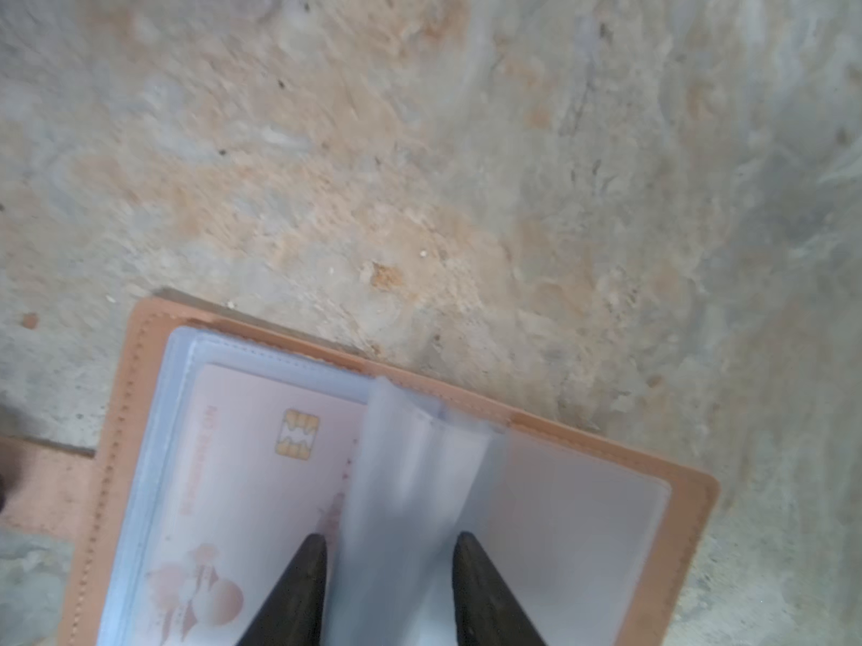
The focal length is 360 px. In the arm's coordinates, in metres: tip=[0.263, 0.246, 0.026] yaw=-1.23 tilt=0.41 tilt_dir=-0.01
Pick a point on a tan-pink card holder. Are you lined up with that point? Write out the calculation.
Tan-pink card holder: at (126, 447)
Spot straight below the gripper: (382, 519)
Gap right in the picture ~ -0.069 m
Gap up in the picture ~ 0.024 m
Picture right, in the arm's axes = (cos(yaw), sin(yaw)) = (cos(-1.23), sin(-1.23)) = (0.334, -0.942)
Picture up, in the arm's axes = (-sin(yaw), cos(yaw)) = (0.942, 0.334)
Move = gap right * picture right + gap up * picture up = -0.069 * (0.334, -0.942) + 0.024 * (0.942, 0.334) = (0.000, 0.073) m
New position = tip + move = (0.263, 0.246) + (0.000, 0.073) = (0.263, 0.319) m
Length of the move = sqrt(0.000**2 + 0.073**2) = 0.073 m
Lined up (within 0.02 m)? 0.073 >= 0.02, so no
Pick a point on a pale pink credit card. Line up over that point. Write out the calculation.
Pale pink credit card: at (249, 492)
Spot straight below the gripper: (382, 519)
Gap right in the picture ~ -0.038 m
Gap up in the picture ~ 0.011 m
Picture right, in the arm's axes = (cos(yaw), sin(yaw)) = (cos(-1.23), sin(-1.23)) = (0.334, -0.942)
Picture up, in the arm's axes = (-sin(yaw), cos(yaw)) = (0.942, 0.334)
Move = gap right * picture right + gap up * picture up = -0.038 * (0.334, -0.942) + 0.011 * (0.942, 0.334) = (-0.002, 0.039) m
New position = tip + move = (0.263, 0.246) + (-0.002, 0.039) = (0.261, 0.285) m
Length of the move = sqrt((-0.002)**2 + 0.039**2) = 0.039 m
Already lined up (within 0.02 m)? 0.039 >= 0.02, so no
